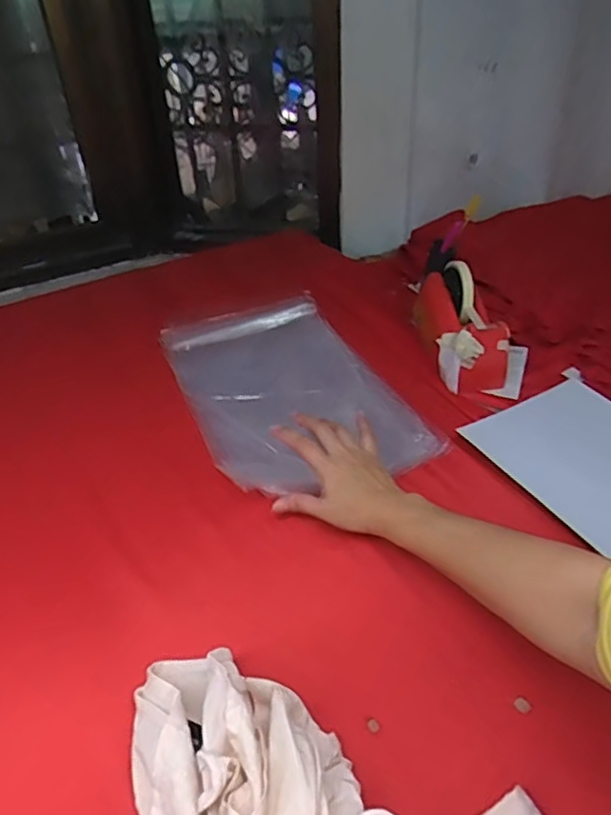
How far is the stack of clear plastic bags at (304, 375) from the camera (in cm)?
77.5
